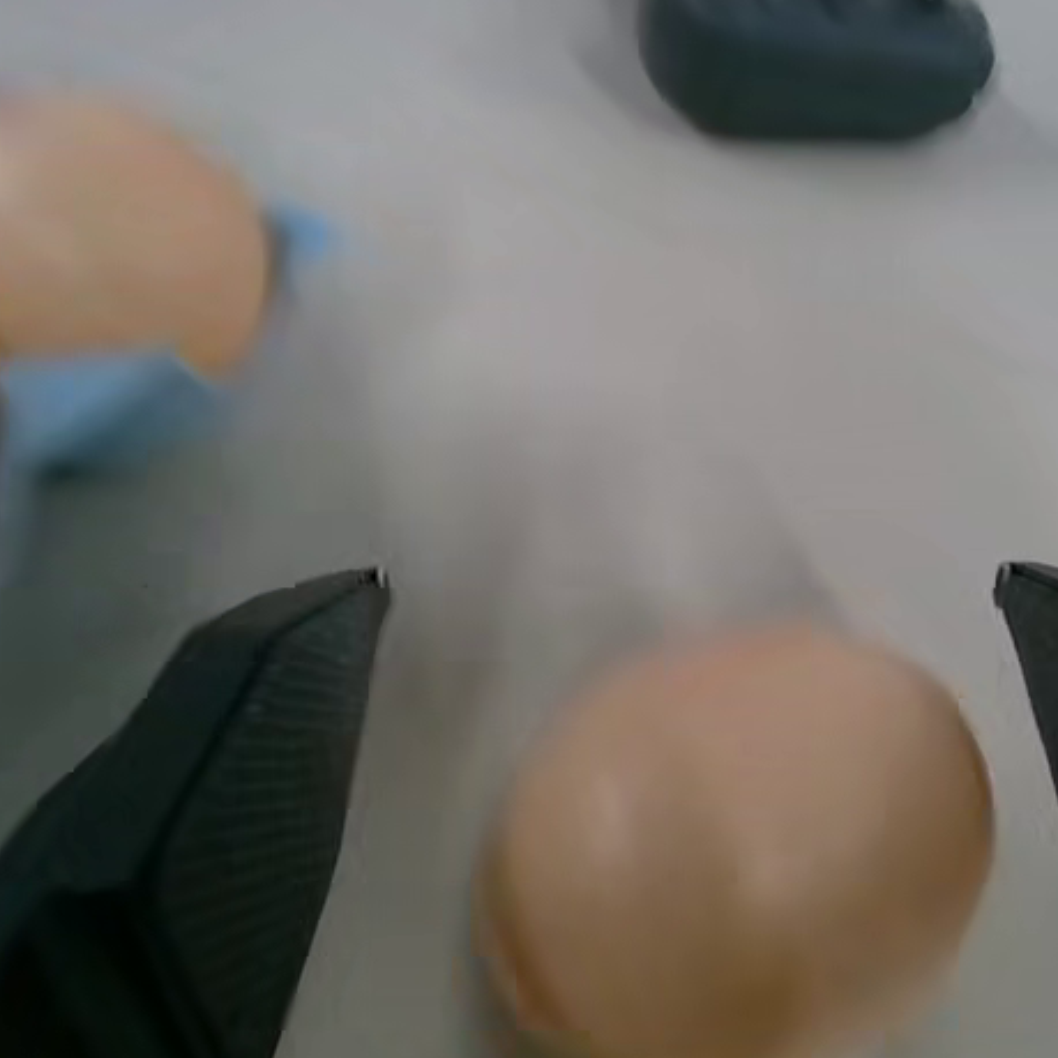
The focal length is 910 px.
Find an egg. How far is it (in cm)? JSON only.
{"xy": [738, 856], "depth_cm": 8.1}
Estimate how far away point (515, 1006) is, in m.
0.091
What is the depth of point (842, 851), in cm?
8.4
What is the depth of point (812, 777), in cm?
8.8
